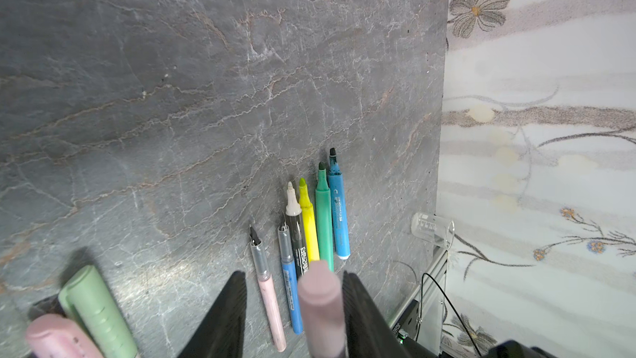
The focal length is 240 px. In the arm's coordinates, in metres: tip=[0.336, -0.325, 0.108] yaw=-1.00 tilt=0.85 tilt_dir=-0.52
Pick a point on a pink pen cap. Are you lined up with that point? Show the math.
Pink pen cap: pixel (59, 342)
Where the gripper would land, going straight down: (293, 285)
Error right in the picture ≈ -0.065 m
Error up in the picture ≈ -0.035 m
Picture right, in the arm's axes = (cos(yaw), sin(yaw)) = (cos(-1.00), sin(-1.00)) = (0.540, -0.841)
Picture up, in the arm's axes = (-sin(yaw), cos(yaw)) = (0.841, 0.540)
Move = error right × picture right + error up × picture up = -0.065 × (0.540, -0.841) + (-0.035) × (0.841, 0.540) = (-0.065, 0.036) m
Target = tip + move = (0.336, -0.325) + (-0.065, 0.036) = (0.271, -0.289) m
Length of the move = √((-0.065)² + 0.036²) = 0.074 m
Lined up (within 0.02 m)? 0.074 ≥ 0.02, so no
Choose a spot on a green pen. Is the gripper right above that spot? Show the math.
Green pen: pixel (86, 300)
Where the gripper would land, going straight down: (293, 285)
Error right in the picture ≈ -0.055 m
Error up in the picture ≈ -0.021 m
Picture right, in the arm's axes = (cos(yaw), sin(yaw)) = (cos(-1.00), sin(-1.00)) = (0.540, -0.841)
Picture up, in the arm's axes = (-sin(yaw), cos(yaw)) = (0.841, 0.540)
Move = error right × picture right + error up × picture up = -0.055 × (0.540, -0.841) + (-0.021) × (0.841, 0.540) = (-0.047, 0.035) m
Target = tip + move = (0.336, -0.325) + (-0.047, 0.035) = (0.289, -0.290) m
Length of the move = √((-0.047)² + 0.035²) = 0.059 m
Lined up (within 0.02 m)? 0.059 ≥ 0.02, so no
